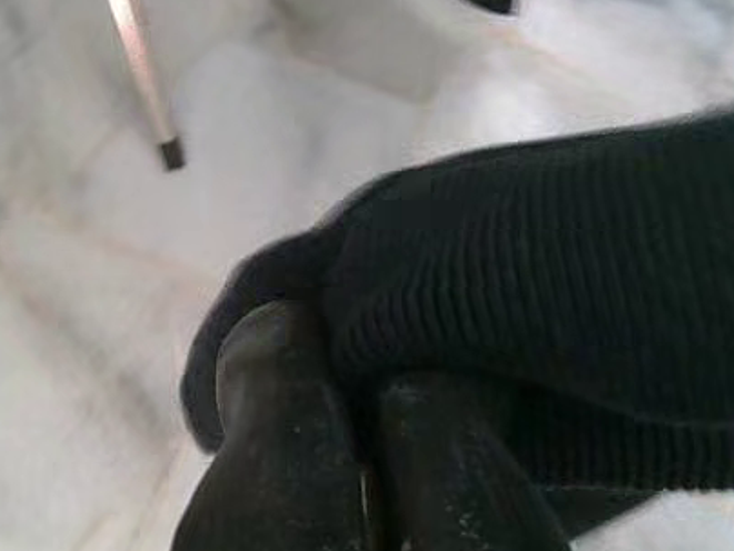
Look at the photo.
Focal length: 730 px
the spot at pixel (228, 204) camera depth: 0.82m
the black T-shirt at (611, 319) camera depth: 0.07m
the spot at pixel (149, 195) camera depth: 0.81m
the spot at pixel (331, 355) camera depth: 0.08m
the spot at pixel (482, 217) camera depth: 0.08m
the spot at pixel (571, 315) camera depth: 0.07m
